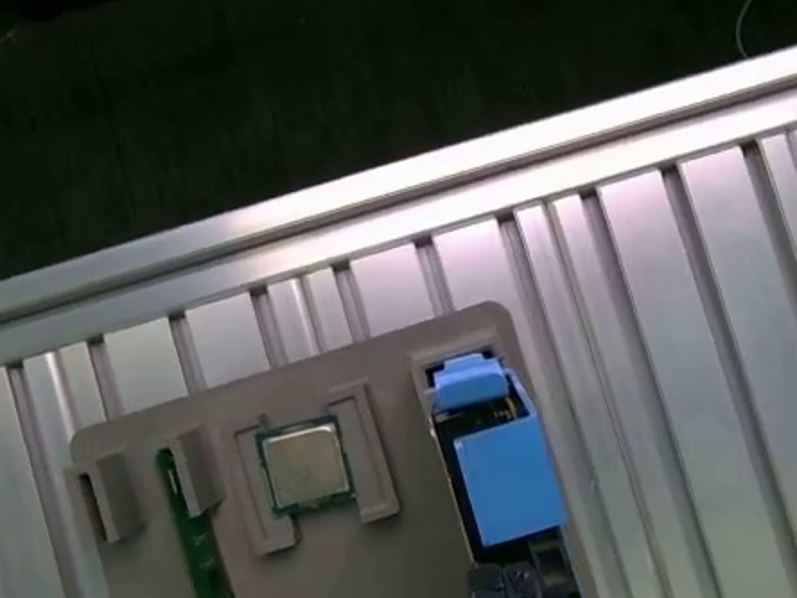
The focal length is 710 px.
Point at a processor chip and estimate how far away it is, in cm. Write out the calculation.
Pixel: (302, 453)
Endpoints: (295, 424), (315, 507)
Size in pixels = sqrt((315 - 295)**2 + (507 - 424)**2) = 85 px
Physical size ~ 3.7 cm
Distance from the camera = focal length * physical size / size in pixels = 710 * 3.7 / 85 = 30.9 cm
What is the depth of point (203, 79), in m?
1.162
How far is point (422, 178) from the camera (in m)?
0.329
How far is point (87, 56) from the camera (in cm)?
116.5
